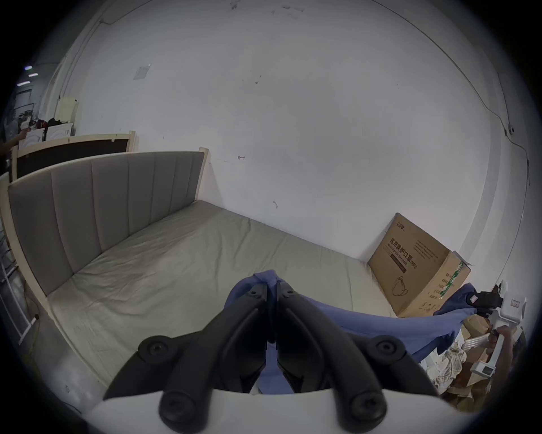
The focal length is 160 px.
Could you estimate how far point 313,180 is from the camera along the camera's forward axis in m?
1.032

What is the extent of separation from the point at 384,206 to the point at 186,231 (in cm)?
133.9

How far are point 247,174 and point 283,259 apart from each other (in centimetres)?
61.1

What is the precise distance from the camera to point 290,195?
108.8cm

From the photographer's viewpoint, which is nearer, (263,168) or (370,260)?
(263,168)

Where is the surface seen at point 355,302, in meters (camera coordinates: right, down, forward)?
(0.436, 0.437, 0.683)

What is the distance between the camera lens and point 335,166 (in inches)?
38.72

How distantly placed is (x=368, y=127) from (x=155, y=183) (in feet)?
4.315

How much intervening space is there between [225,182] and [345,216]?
2.962 ft

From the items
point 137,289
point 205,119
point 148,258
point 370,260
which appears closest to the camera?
point 137,289

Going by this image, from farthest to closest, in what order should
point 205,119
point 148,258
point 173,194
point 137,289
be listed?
1. point 205,119
2. point 173,194
3. point 148,258
4. point 137,289

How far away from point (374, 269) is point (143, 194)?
156.6cm

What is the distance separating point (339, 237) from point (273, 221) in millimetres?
519

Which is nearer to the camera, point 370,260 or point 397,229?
point 397,229

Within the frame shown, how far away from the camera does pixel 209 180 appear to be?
3.633 feet

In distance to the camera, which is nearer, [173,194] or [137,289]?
[137,289]

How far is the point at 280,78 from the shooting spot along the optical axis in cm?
80.7

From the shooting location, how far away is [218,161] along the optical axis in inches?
41.50

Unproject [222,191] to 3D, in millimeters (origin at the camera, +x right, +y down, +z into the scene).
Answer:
(-359, -187, 1130)

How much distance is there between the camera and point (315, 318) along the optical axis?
0.206 ft

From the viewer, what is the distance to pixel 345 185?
3.336 feet

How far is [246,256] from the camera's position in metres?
0.748

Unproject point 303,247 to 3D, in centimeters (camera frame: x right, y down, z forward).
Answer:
(21.8, 20.2, 104.3)
